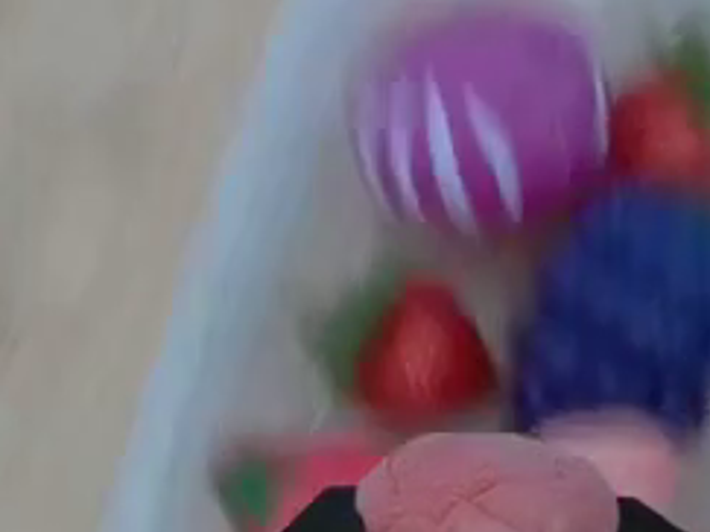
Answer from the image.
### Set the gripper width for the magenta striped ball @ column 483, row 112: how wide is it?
0.050m

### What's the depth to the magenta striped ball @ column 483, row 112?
0.181m

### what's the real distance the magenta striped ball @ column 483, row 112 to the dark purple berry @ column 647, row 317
0.050m

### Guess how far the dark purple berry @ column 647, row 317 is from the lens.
0.176m

